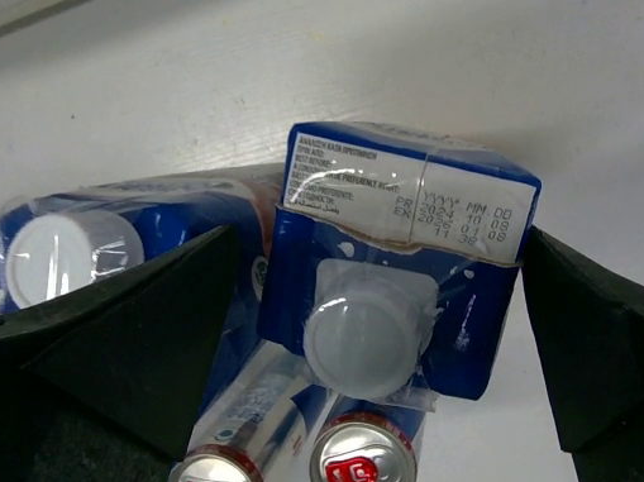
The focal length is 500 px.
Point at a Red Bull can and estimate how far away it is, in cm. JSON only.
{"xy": [368, 442], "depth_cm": 22.9}
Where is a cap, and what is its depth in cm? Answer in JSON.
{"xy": [65, 251], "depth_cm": 13.0}
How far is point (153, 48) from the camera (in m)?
0.375
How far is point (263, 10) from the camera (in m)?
0.361
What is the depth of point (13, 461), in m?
0.068
